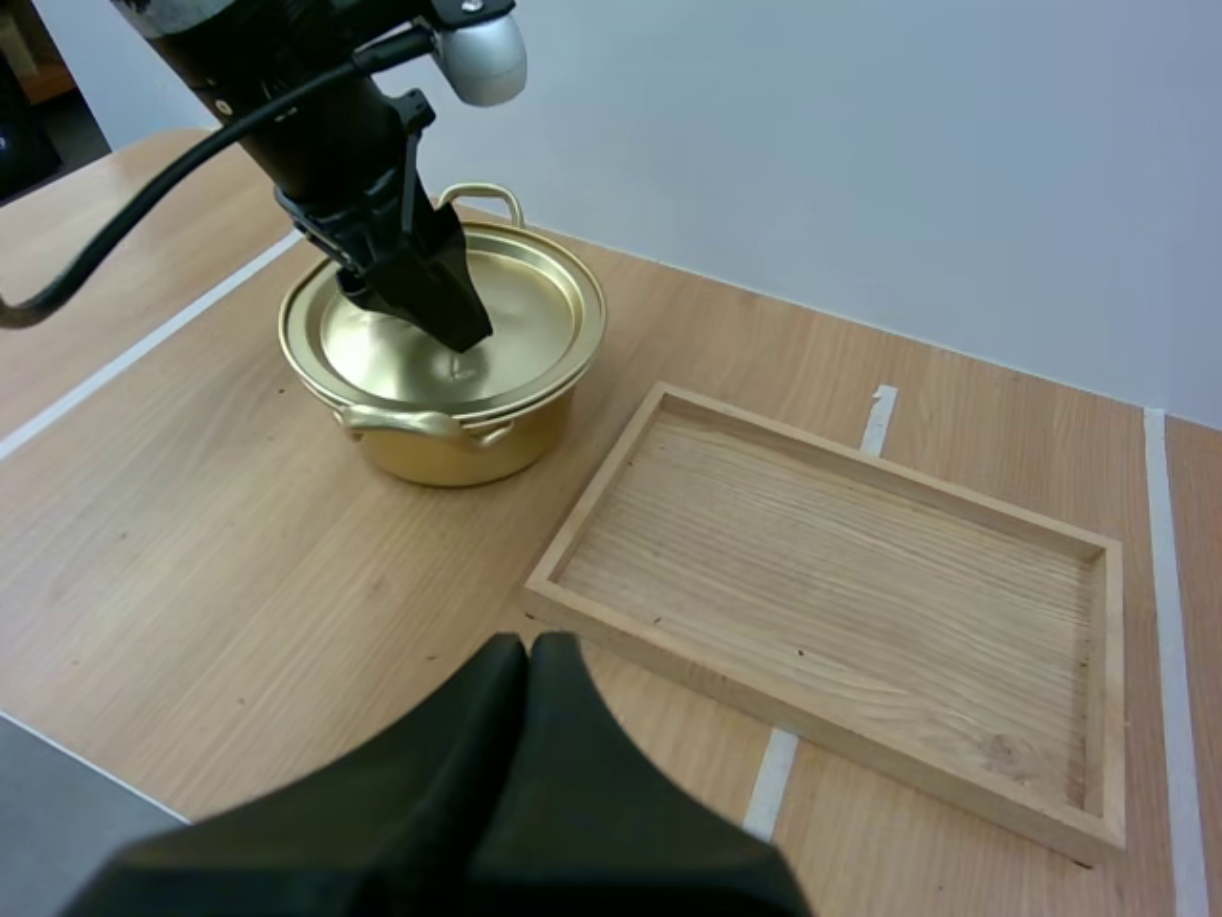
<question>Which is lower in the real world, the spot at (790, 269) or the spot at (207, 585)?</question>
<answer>The spot at (207, 585).</answer>
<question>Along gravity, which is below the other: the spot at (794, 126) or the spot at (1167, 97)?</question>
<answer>The spot at (794, 126).</answer>
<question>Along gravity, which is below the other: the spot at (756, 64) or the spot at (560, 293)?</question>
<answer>The spot at (560, 293).</answer>
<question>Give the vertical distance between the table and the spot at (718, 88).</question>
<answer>13.4cm.</answer>
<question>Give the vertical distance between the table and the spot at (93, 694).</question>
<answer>0.0cm.</answer>
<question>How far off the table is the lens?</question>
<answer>31.9cm.</answer>
